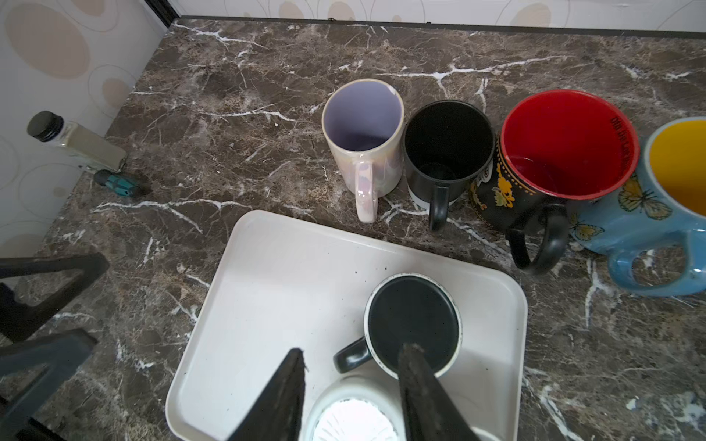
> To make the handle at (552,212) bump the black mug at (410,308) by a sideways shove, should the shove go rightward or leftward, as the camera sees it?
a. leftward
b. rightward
a. leftward
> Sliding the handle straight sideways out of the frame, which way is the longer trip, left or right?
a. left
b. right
a. left
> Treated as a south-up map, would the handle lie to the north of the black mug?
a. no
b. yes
a. no
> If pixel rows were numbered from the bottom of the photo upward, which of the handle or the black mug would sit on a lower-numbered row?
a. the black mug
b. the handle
a. the black mug
